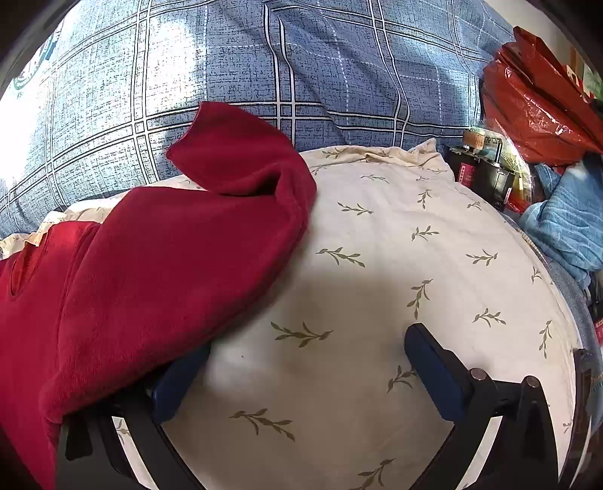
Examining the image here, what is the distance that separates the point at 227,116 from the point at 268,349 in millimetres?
192

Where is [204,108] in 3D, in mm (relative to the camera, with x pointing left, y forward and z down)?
(91, 166, -134)

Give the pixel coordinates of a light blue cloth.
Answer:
(565,225)

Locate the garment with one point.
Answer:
(150, 271)

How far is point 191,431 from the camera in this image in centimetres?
7.1

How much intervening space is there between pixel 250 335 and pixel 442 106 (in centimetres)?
35.7

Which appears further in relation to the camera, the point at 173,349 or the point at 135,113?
the point at 135,113

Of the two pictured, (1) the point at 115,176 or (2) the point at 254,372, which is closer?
(2) the point at 254,372

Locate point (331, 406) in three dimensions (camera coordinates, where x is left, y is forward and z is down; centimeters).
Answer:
(-1.1, 8.2, 6.4)

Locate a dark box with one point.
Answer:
[486, 169]

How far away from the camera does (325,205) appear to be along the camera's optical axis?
0.167m

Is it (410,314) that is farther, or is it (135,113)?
(135,113)

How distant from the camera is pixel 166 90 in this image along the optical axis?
15.4cm

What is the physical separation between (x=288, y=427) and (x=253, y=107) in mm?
245

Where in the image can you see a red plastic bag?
(539, 98)

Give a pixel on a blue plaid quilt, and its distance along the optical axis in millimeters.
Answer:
[301,68], 172 millimeters

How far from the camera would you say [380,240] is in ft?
0.471

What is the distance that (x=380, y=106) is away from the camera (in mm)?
216

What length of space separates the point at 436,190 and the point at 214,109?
8.72 inches

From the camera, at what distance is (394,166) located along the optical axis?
220 millimetres

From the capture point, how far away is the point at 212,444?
68mm

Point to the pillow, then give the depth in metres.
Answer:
[396, 245], 0.141 metres

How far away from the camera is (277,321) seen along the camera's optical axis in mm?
108
